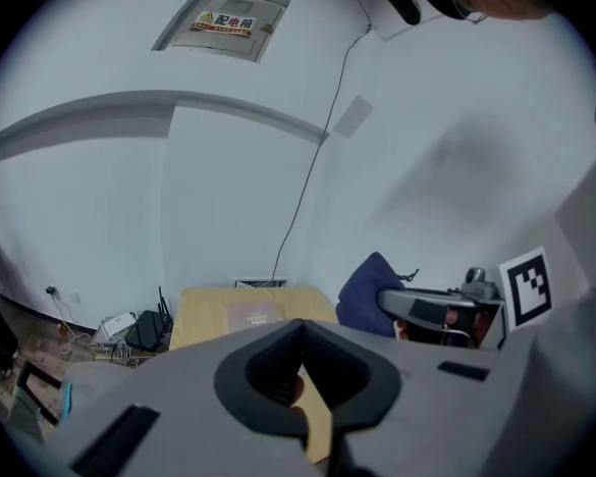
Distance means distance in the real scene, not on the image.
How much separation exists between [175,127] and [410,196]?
2.864 ft

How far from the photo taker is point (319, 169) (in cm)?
71.2

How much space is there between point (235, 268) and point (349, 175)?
704 mm

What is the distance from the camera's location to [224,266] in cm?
70.7

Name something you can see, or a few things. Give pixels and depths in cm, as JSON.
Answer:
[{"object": "book", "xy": [257, 315], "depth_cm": 46.7}]

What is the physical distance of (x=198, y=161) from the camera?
0.51 metres

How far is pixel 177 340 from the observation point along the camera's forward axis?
310 mm

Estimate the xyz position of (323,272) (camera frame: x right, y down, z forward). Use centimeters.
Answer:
(13.2, 17.7, 77.7)

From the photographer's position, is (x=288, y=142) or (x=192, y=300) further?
(x=288, y=142)

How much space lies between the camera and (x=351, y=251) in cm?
61.6

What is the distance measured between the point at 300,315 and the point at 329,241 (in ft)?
1.24

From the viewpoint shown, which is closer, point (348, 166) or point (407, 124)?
point (407, 124)

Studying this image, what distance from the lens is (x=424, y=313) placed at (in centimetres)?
11.5

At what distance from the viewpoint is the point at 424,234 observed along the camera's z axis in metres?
0.36

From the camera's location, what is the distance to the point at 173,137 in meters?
0.44

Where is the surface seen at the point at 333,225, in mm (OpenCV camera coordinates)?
(173, -63, 733)

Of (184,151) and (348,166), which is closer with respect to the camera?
(184,151)

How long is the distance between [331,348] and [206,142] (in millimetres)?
721
